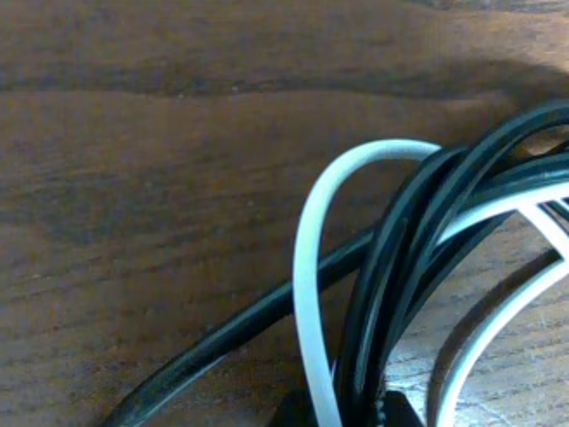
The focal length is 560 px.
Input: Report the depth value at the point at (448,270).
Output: Estimated at 9 cm.
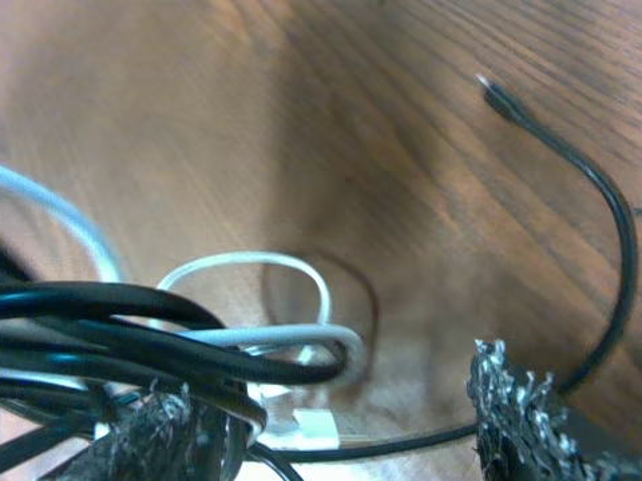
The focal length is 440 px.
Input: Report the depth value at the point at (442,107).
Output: Estimated at 21 cm.
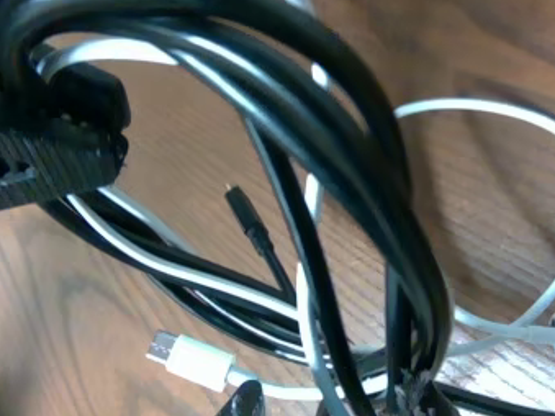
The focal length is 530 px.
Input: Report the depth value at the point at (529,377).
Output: Estimated at 15 cm.
